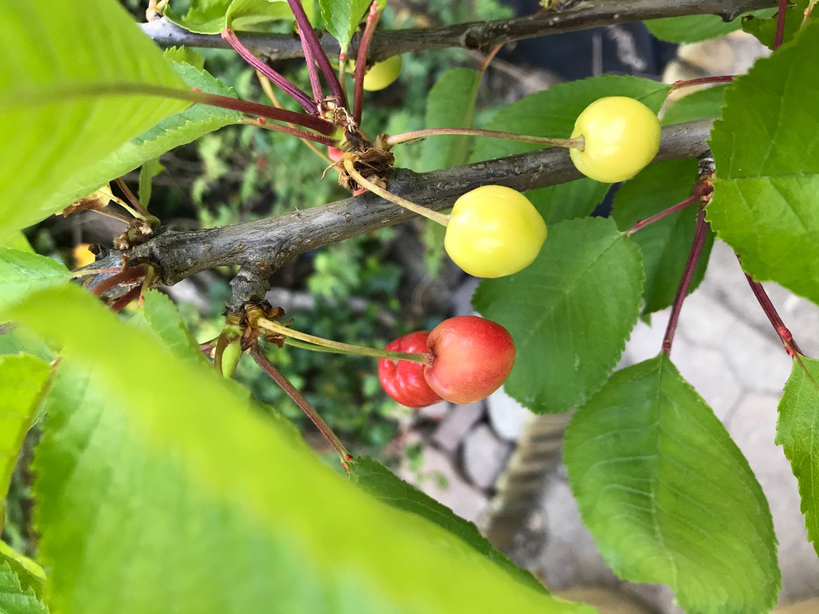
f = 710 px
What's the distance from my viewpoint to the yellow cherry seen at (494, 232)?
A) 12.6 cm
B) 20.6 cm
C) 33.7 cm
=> A) 12.6 cm
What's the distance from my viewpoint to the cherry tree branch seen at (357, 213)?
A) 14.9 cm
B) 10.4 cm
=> A) 14.9 cm
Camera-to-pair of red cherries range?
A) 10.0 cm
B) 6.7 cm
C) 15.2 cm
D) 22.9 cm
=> C) 15.2 cm
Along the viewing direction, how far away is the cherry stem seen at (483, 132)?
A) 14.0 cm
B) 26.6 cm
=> A) 14.0 cm
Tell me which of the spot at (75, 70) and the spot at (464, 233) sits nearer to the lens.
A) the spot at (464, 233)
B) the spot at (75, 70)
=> B) the spot at (75, 70)
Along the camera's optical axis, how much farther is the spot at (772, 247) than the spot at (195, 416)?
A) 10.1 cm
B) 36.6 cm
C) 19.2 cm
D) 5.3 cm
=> D) 5.3 cm
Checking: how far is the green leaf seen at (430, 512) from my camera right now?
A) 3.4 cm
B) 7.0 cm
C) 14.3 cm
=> C) 14.3 cm
